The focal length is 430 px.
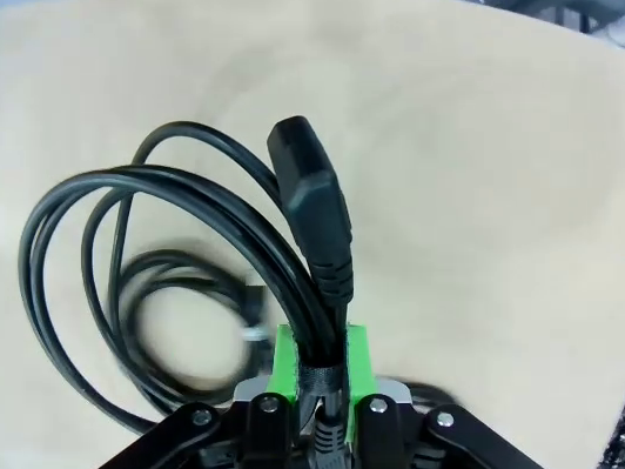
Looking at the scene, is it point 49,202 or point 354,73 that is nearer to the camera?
point 49,202

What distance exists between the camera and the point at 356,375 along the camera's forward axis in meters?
0.112

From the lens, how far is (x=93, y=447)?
1.198ft

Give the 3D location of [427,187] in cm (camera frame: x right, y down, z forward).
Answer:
(8.4, -3.4, 30.3)

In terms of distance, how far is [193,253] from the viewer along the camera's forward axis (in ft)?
1.047

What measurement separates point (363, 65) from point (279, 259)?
0.210 m

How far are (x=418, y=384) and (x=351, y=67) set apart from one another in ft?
0.844

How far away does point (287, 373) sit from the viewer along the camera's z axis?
0.116m

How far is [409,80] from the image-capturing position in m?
0.289

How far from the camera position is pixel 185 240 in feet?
1.043

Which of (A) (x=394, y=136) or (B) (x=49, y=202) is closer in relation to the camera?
(B) (x=49, y=202)

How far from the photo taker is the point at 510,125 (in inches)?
11.48

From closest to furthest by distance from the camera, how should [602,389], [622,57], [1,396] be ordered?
[622,57] → [602,389] → [1,396]

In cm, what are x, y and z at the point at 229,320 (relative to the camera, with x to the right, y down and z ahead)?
(-6.6, 6.8, 32.9)

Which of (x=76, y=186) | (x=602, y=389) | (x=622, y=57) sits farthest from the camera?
(x=602, y=389)

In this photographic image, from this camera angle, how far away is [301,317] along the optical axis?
13.2cm

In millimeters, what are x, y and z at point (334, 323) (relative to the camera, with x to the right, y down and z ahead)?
(7, 29, 136)

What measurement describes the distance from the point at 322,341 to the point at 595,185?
293 mm

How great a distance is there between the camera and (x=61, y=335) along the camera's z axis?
34.1 cm

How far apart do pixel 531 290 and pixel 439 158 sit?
0.135 meters

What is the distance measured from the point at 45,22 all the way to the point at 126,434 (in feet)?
1.287

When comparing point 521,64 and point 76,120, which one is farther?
point 76,120

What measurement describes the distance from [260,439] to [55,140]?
326 mm
